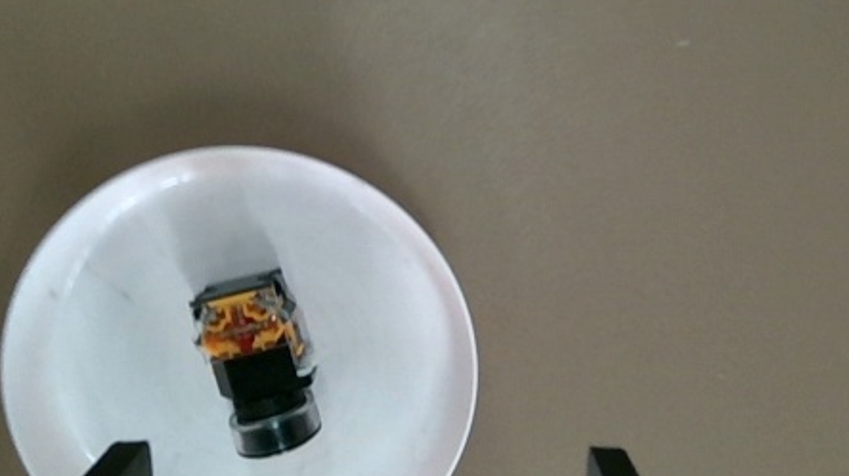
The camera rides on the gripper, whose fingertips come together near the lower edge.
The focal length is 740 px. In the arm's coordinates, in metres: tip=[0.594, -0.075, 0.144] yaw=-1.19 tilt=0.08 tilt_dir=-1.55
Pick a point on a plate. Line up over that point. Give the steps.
Plate: at (375, 289)
Where the gripper would land: (368, 293)
Gap right in the picture: about 0.003 m
Gap up in the picture: about 0.001 m
Picture right, in the arm's axes = (cos(yaw), sin(yaw)) = (cos(-1.19), sin(-1.19)) = (0.372, -0.928)
Picture up, in the arm's axes = (-sin(yaw), cos(yaw)) = (0.928, 0.372)
Move = gap right * picture right + gap up * picture up = 0.003 * (0.372, -0.928) + 0.001 * (0.928, 0.372) = (0.002, -0.002) m
New position = tip + move = (0.594, -0.075) + (0.002, -0.002) = (0.596, -0.077) m
Distance to move = sqrt(0.002^2 + (-0.002)^2) = 0.003 m
Already lined up (within 0.02 m)? 0.003 < 0.02, so yes
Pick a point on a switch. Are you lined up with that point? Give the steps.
Switch: at (255, 358)
Where the gripper would land: (368, 293)
Gap right in the picture: about -0.043 m
Gap up in the picture: about -0.017 m
Picture right, in the arm's axes = (cos(yaw), sin(yaw)) = (cos(-1.19), sin(-1.19)) = (0.372, -0.928)
Picture up, in the arm's axes = (-sin(yaw), cos(yaw)) = (0.928, 0.372)
Move = gap right * picture right + gap up * picture up = -0.043 * (0.372, -0.928) + (-0.017) * (0.928, 0.372) = (-0.032, 0.034) m
New position = tip + move = (0.594, -0.075) + (-0.032, 0.034) = (0.562, -0.041) m
Distance to move = sqrt((-0.032)^2 + 0.034^2) = 0.047 m
Lined up (within 0.02 m)? 0.047 >= 0.02, so no
